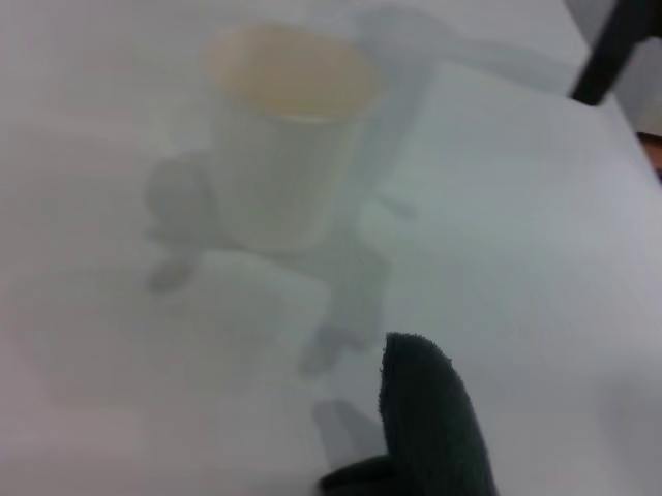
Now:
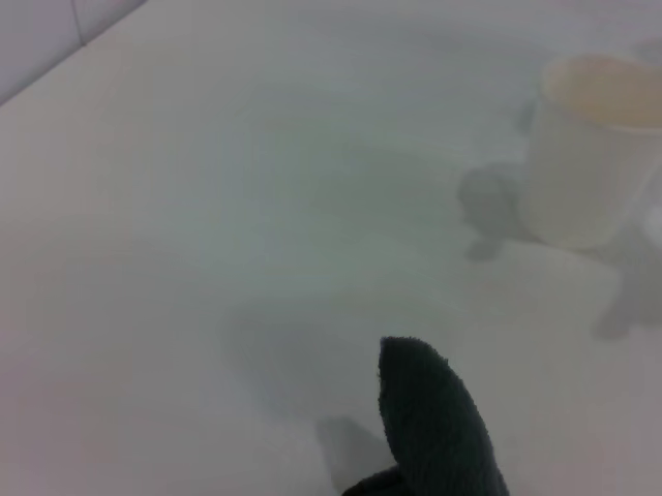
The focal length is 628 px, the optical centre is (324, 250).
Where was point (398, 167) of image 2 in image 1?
[72, 164]
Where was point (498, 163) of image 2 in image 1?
[202, 155]
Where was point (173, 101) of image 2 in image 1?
out of view
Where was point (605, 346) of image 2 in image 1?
[306, 379]
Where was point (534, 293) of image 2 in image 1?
[229, 321]
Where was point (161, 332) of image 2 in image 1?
out of view
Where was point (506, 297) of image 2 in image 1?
[195, 329]
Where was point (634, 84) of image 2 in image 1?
[326, 65]
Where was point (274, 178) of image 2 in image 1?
out of view
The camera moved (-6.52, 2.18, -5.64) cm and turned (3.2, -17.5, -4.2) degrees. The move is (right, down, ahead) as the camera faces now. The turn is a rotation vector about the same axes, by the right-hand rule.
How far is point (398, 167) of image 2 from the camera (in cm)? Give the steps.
Match in image 1: (72, 164)
Lens distortion: small
Without the rotation = (72, 164) rotated by (-3.2, 17.5, 4.2) degrees = (282, 194)
Disparity in x = 282 - 398 = -116 px
Pixels from centre = 282 - 324 = -42 px
Depth = (focal length * move right - pixels from centre * move ahead) / disparity = (628 * (-6.52) - (-42) * (-5.64)) / (-116) = (-4094.56 - 236.88) / (-116) = -4331.44 / (-116) = 37.3 cm
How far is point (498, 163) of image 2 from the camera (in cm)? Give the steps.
Match in image 1: (202, 155)
Lens distortion: small
Without the rotation = (202, 155) rotated by (-3.2, 17.5, 4.2) degrees = (402, 190)
Disparity in x = 402 - 498 = -96 px
Pixels from centre = 402 - 324 = 78 px
Depth = (focal length * move right - pixels from centre * move ahead) / disparity = (628 * (-6.52) - 78 * (-5.64)) / (-96) = (-4094.56 - (-439.92)) / (-96) = -3654.64 / (-96) = 38.1 cm
